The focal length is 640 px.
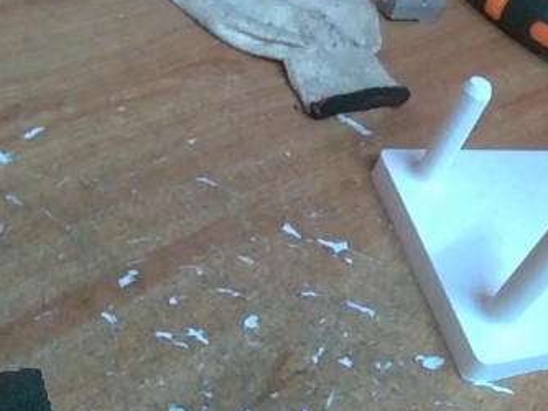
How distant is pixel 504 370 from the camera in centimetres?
25.6

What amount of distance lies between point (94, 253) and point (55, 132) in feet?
0.22

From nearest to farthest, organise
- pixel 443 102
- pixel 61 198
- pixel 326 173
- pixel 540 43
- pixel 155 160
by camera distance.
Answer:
1. pixel 61 198
2. pixel 155 160
3. pixel 326 173
4. pixel 443 102
5. pixel 540 43

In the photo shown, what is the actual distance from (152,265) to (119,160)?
0.190ft

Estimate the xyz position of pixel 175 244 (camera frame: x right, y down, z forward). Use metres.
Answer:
(-0.039, 0.015, 0.268)

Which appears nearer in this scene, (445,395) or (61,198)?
(445,395)

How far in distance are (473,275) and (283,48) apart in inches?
6.69

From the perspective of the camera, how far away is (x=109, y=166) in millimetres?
287

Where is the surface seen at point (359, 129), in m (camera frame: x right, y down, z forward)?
(0.047, -0.042, 0.348)

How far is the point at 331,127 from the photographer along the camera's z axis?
34.2 centimetres

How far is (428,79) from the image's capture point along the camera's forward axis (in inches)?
15.71

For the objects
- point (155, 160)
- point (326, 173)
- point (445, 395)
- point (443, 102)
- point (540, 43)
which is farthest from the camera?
point (540, 43)

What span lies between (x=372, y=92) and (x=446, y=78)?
3.29 inches

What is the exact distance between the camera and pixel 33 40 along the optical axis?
1.084 ft

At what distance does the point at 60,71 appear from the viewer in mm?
320

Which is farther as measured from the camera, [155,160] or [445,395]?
[155,160]

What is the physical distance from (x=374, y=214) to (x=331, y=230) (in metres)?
0.03

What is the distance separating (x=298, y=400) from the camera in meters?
0.23

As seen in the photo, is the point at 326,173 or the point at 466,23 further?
the point at 466,23

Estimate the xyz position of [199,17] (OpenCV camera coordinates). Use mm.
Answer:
(-42, -108, 371)

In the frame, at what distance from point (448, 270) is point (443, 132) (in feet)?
0.21

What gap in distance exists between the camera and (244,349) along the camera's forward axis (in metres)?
0.24

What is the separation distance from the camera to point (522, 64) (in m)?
0.45
